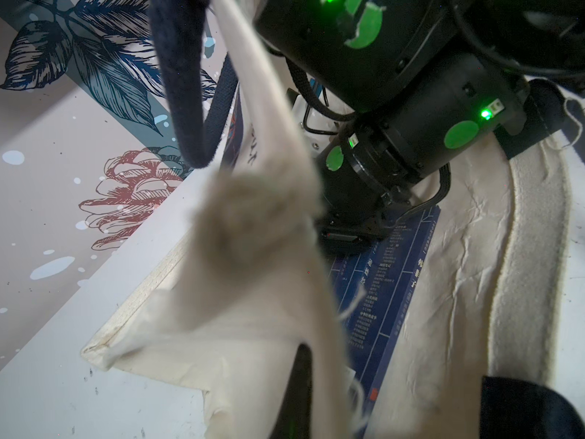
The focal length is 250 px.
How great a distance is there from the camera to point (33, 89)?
17.16 inches

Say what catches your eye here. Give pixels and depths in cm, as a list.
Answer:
- navy book [387,289]: 18.8 cm

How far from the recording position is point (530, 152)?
0.523 ft

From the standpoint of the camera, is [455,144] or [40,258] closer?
[455,144]

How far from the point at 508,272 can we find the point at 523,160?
3.21 inches

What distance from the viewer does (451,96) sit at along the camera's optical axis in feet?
0.340

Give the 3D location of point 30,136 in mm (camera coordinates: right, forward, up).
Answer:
(-443, 450, 132)

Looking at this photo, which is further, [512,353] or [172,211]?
[172,211]

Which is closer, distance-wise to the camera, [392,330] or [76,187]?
[392,330]

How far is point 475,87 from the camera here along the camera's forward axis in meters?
0.099

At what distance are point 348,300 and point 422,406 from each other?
3.14 inches

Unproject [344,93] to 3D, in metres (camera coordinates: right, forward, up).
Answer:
(0.024, 0.109, 0.053)

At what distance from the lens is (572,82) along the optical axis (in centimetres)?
8.8

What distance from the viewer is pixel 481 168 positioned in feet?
0.590

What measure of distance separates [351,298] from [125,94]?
0.567m

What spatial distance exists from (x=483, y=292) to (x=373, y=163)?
96 millimetres

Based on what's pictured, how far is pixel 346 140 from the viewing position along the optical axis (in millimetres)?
147

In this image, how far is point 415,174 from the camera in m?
0.135
